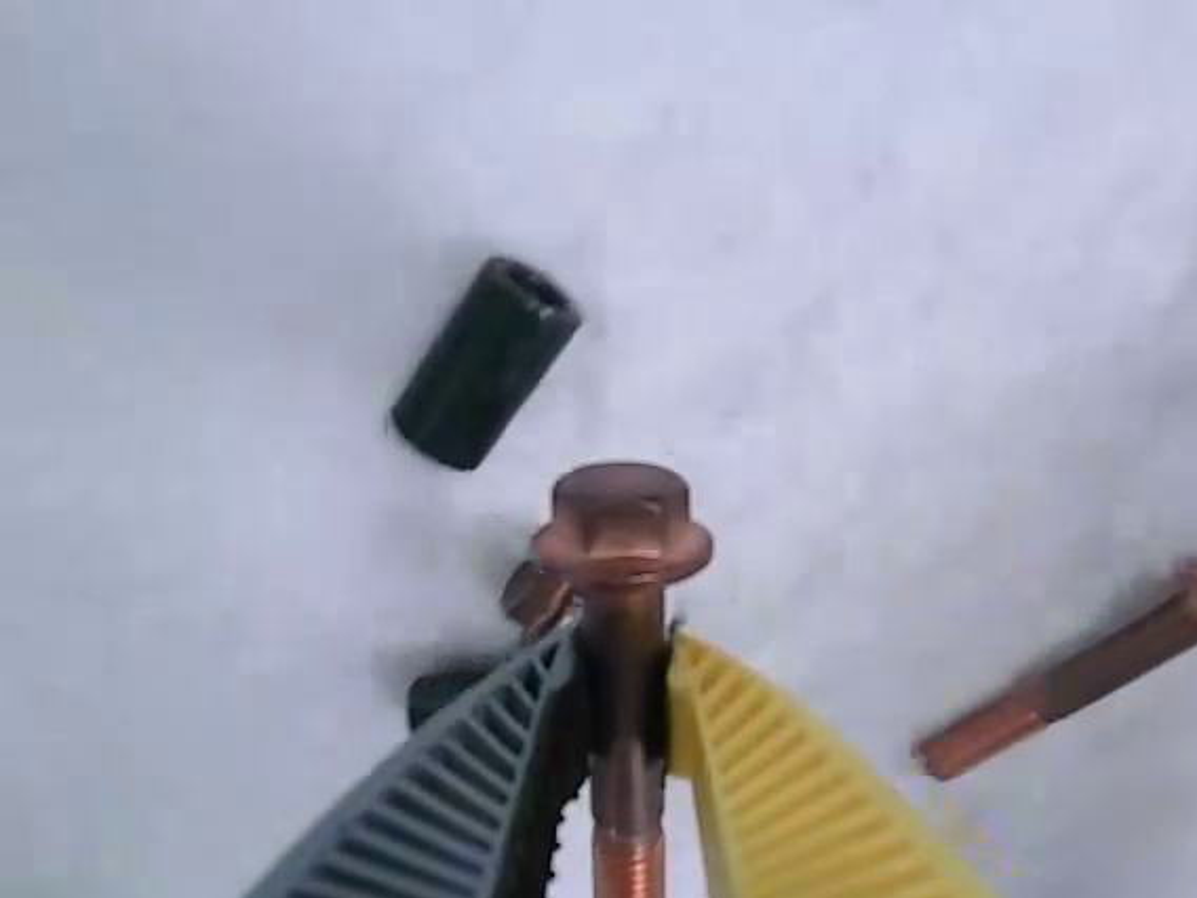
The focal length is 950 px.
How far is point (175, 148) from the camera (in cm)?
15.6
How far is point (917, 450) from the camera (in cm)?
17.6
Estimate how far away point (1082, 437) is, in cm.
17.4
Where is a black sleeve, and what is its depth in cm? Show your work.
Location: (487, 359)
Edges: (425, 454), (544, 275)
Size in the image = √((544 - 425)² + (454 - 275)²) = 215 px
True size ≈ 3.6 cm
Depth = focal length · true size / size in the image = 950 · 3.6 / 215 = 15.9 cm
